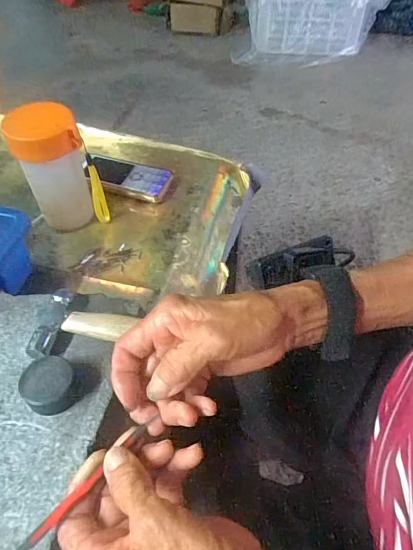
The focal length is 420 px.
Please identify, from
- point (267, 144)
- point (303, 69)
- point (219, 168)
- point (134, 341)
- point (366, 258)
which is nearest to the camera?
point (134, 341)

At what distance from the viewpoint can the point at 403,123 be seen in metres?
1.66

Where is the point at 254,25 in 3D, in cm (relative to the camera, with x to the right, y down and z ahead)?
(22.2, -114.4, 193.4)

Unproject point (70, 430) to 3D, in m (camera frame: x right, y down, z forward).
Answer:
(-0.095, 0.109, 0.295)

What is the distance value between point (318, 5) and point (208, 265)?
197.0cm

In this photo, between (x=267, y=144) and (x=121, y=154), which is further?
(x=267, y=144)

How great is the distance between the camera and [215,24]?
2.19 metres

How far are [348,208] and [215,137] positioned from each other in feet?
1.93

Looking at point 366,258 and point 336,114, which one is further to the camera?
point 336,114

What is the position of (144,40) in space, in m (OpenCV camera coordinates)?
(-0.332, -1.254, 2.249)

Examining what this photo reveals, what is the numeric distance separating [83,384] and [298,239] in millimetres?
1048

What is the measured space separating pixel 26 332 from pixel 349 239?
42.19 inches

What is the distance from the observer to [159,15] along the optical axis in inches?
86.07

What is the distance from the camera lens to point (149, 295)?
1.449 feet

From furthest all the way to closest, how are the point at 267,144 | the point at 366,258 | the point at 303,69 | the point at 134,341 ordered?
the point at 303,69, the point at 267,144, the point at 366,258, the point at 134,341

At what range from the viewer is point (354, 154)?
4.986 ft

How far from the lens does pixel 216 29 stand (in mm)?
2205

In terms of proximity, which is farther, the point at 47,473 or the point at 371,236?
the point at 371,236

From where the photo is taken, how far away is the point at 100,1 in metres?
2.37

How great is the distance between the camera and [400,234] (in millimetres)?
1258

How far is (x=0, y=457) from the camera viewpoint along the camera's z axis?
0.28m

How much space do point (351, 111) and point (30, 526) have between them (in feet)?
6.01

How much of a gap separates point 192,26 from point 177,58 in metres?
0.28
